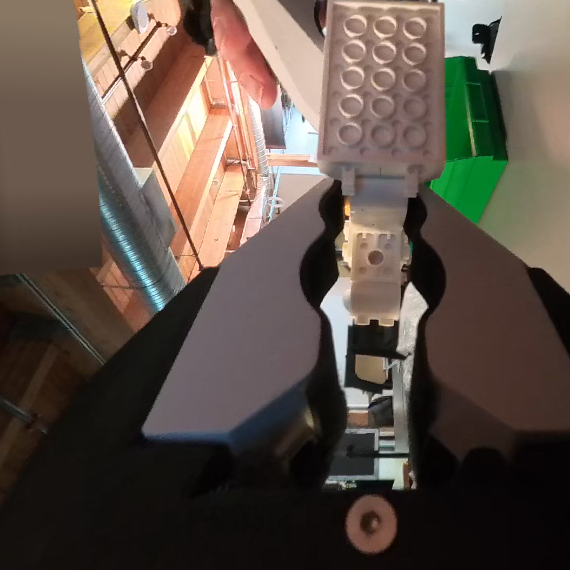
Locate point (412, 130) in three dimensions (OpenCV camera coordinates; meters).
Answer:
(0.033, -0.040, 0.103)

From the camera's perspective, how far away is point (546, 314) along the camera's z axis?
76 mm

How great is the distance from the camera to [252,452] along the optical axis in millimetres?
68

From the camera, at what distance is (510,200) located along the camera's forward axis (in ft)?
1.73

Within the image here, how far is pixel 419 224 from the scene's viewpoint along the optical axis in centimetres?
11.2

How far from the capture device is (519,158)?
1.613 feet

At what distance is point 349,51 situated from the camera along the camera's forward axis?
0.11 m

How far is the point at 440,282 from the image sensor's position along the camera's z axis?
9.2cm

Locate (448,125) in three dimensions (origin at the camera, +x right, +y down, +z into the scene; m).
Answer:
(0.293, -0.285, 0.703)

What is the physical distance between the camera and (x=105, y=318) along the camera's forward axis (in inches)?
148.79

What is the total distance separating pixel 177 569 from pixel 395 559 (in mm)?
23

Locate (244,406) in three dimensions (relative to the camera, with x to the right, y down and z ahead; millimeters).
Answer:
(-5, 18, 73)

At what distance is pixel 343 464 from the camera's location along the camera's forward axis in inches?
90.88
